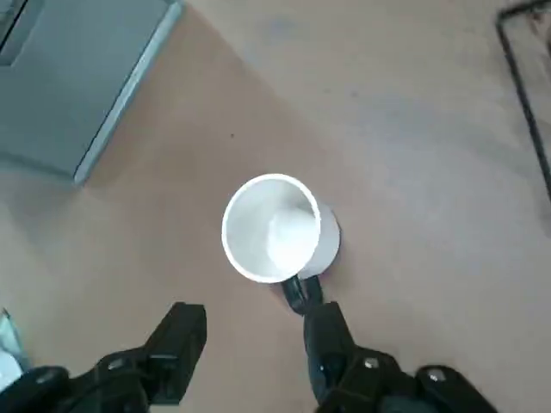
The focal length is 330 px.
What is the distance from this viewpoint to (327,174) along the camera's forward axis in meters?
0.369

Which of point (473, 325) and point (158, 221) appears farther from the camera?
point (158, 221)

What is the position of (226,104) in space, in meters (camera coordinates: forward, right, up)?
(0.450, -0.069, 0.143)

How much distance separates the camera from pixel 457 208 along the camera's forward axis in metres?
0.308

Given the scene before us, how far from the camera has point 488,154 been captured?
307 mm

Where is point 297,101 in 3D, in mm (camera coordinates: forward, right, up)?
(405, 23, 133)

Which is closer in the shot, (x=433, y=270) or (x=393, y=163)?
(x=433, y=270)

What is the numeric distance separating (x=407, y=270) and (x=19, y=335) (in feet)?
1.971

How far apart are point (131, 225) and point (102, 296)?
0.356 ft

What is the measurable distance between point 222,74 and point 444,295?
1.275ft

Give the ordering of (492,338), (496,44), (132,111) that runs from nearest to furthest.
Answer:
(492,338)
(496,44)
(132,111)

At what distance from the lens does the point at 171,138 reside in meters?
0.480

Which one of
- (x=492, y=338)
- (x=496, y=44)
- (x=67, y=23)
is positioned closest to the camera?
(x=492, y=338)

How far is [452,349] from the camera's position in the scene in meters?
0.287

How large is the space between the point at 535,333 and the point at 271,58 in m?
0.406

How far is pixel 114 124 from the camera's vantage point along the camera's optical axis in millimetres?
530

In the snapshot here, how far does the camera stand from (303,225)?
1.198 feet

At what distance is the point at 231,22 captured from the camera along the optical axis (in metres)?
0.479

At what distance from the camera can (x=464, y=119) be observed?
322 millimetres

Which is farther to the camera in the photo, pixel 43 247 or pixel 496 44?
pixel 43 247

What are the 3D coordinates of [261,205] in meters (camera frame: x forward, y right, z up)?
(0.337, -0.017, 0.005)

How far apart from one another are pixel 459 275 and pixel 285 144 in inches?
9.08

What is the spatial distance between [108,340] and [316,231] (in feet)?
1.177
